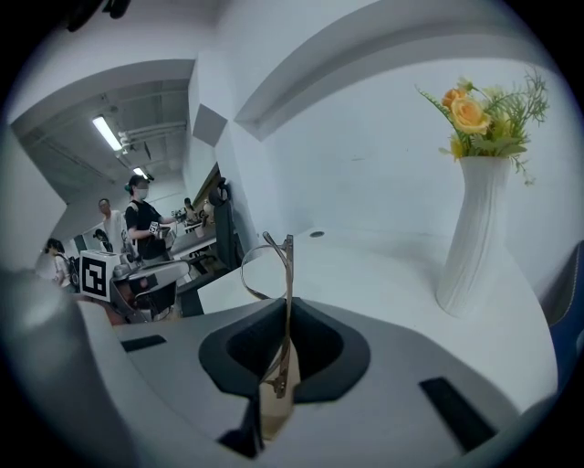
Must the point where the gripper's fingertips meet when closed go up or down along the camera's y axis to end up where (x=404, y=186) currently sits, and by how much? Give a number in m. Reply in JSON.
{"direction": "up", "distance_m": 0.209}

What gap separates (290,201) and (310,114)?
47.4cm

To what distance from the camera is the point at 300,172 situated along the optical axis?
68.3 centimetres

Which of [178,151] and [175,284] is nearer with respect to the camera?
[175,284]

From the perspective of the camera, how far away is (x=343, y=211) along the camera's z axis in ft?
1.946

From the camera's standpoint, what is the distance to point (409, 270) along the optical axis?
27.5cm

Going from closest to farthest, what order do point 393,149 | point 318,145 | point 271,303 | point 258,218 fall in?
point 271,303, point 393,149, point 318,145, point 258,218

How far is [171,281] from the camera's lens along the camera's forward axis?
0.183m

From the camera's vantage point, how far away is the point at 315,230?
68.6 cm

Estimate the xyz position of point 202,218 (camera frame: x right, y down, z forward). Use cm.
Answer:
(-210.7, -35.0, 289.4)

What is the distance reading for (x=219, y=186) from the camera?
0.857m

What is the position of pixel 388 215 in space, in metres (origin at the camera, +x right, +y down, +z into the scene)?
(0.361, -0.066, 0.453)

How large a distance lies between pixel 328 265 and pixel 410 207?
1.155 ft

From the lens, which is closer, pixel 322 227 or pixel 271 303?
pixel 271 303

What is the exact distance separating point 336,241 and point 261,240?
53.5 centimetres

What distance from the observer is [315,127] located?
1.706 ft

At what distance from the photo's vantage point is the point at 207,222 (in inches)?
106.34

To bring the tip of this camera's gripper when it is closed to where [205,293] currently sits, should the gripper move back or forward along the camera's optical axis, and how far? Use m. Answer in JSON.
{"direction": "forward", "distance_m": 0.250}

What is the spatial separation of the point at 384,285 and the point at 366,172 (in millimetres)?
403

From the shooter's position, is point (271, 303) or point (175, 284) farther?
point (175, 284)

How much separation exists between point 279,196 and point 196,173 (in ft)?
7.230

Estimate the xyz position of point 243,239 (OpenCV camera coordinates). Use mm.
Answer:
(-400, 50, 1094)

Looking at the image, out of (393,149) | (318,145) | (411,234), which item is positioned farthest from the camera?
(318,145)

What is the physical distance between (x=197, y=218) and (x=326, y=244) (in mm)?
3988

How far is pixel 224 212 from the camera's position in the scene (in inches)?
34.02

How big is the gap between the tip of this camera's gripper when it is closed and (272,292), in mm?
245

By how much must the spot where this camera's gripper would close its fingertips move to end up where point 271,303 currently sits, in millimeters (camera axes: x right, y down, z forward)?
(-8, -1, -12)
